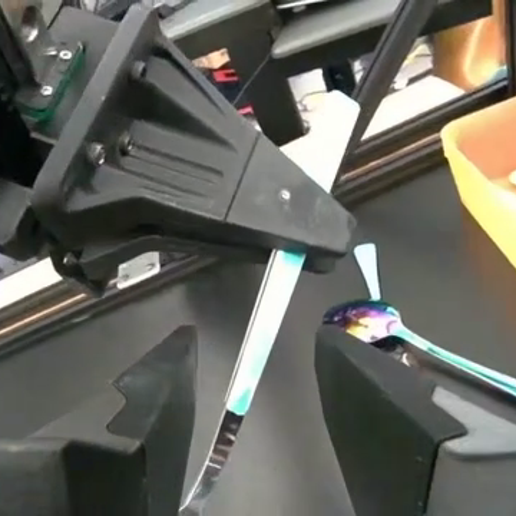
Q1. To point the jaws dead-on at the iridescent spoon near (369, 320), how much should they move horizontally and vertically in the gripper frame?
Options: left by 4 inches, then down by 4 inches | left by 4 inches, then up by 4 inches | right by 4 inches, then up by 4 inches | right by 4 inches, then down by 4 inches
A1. right by 4 inches, then down by 4 inches

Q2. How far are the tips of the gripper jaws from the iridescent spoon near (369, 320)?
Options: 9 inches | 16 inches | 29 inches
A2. 9 inches

